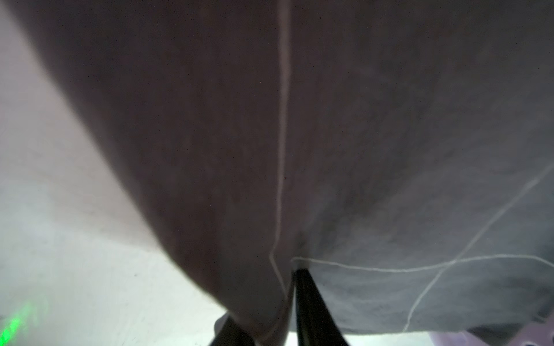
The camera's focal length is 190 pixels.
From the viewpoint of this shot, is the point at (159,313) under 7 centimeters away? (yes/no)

no

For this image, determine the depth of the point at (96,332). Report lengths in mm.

110

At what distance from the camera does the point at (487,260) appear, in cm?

7.8

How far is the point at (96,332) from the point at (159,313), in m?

0.041

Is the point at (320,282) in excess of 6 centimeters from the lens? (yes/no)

yes

